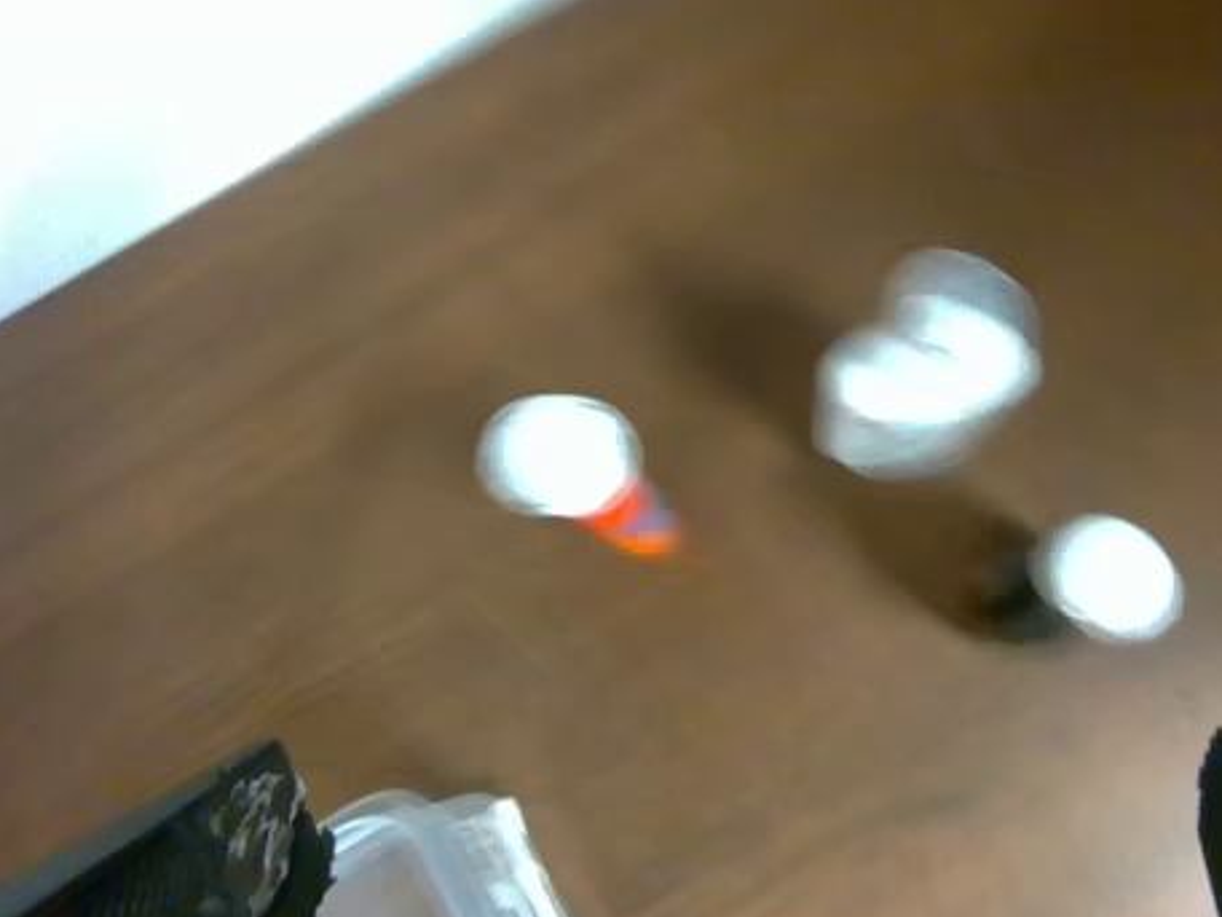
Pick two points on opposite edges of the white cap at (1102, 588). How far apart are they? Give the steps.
Physical span ≈ 3.2 cm
Endpoints: (1073, 618), (1150, 540)
Span in the image = √((1150 − 1073)² + (618 − 540)²) = 110 px
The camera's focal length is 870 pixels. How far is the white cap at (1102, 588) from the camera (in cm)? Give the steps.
Distance from the camera = focal length × physical span / span in the image = 870 × 3.2 / 110 = 25.3 cm
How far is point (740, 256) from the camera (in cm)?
39.9
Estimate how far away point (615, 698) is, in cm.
36.3
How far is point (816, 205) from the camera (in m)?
0.401
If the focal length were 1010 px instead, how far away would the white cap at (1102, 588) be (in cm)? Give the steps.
Distance from the camera = focal length × physical span / span in the image = 1010 × 3.2 / 110 = 29.4 cm
